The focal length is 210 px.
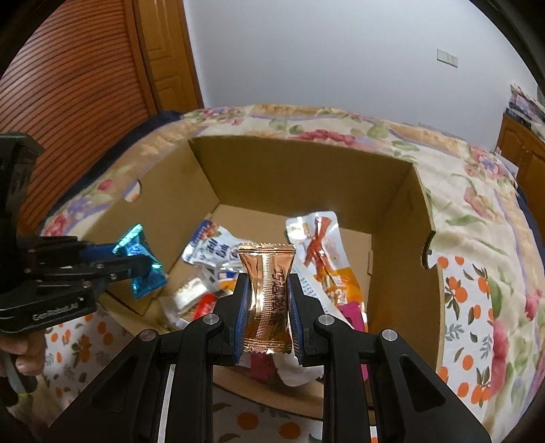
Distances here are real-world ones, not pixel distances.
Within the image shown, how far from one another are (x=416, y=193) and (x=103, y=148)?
2.858 ft

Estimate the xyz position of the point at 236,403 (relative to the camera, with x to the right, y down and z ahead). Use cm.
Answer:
(-3.0, 17.6, 15.1)

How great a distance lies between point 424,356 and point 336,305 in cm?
11.9

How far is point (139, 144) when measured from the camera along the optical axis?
0.546 meters

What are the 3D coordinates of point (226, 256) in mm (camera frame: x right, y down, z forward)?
(-51, 38, 257)

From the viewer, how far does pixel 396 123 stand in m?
0.585

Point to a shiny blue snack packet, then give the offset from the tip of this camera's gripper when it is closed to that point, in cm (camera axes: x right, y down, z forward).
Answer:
[149,280], offset (-10.2, 1.0, 2.5)

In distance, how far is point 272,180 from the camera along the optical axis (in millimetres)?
281

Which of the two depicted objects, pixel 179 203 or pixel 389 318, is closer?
pixel 389 318

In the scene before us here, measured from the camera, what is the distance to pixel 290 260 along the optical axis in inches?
5.08

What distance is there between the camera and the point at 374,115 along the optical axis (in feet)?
4.011

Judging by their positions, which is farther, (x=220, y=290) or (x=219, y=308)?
(x=220, y=290)

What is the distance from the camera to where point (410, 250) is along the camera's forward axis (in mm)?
148

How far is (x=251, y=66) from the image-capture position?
1.272 m

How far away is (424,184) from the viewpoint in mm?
383

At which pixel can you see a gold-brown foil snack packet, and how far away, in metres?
[267, 292], 0.115 metres

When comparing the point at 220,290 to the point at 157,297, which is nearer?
the point at 220,290

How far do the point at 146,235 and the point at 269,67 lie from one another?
1570mm

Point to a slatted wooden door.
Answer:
(75,78)

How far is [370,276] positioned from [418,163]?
426mm

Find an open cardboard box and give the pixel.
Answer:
(290, 170)
